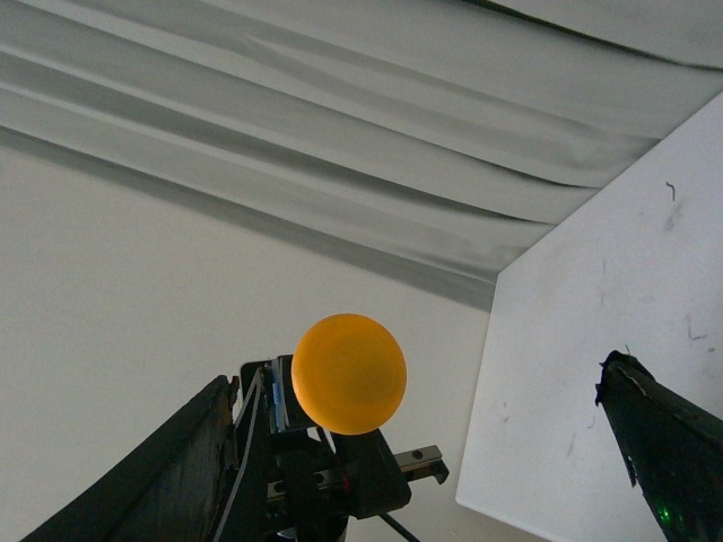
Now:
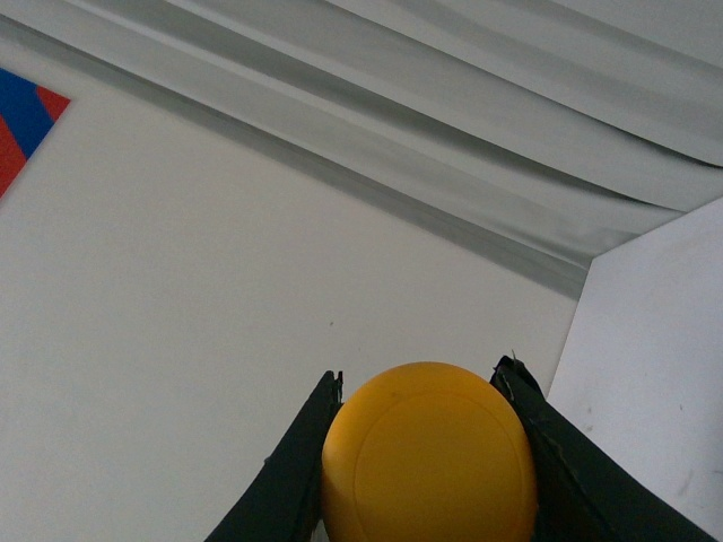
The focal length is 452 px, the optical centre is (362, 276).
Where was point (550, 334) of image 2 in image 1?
[470, 345]
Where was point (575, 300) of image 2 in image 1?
[488, 312]
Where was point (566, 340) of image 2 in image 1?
[484, 348]
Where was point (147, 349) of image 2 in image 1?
[87, 405]
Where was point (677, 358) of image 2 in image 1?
[561, 345]
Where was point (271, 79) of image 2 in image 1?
[191, 140]
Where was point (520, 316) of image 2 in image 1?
[441, 331]
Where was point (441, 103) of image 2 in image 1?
[340, 150]
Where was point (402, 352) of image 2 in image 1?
hidden
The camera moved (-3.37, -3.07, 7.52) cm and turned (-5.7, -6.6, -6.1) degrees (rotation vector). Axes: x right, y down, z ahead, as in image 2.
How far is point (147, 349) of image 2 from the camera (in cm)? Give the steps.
Match in image 1: (87, 405)
Lens distortion: small
Without the rotation = (87, 405) rotated by (5.7, 6.6, 6.1) degrees = (150, 327)
Parallax in y = 327 - 349 = -22 px
Pixels from centre = 327 - 276 = 51 px
Depth = (focal length × move down - pixels from centre × move ahead) / parallax = (452 × (-3.07) - 51 × 7.52) / (-22) = (-1387.64 - 383.52) / (-22) = -1771.16 / (-22) = 80.5 cm
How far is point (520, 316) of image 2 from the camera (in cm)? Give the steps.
Match in image 1: (441, 331)
Lens distortion: small
Without the rotation = (441, 331) rotated by (5.7, 6.6, 6.1) degrees = (491, 298)
Parallax in x = 491 - 520 = -29 px
Pixels from centre = 491 - 362 = 129 px
Depth = (focal length × move right - pixels from centre × move ahead) / parallax = (452 × (-3.37) - 129 × 7.52) / (-29) = (-1523.24 - 970.08) / (-29) = -2493.32 / (-29) = 86.0 cm
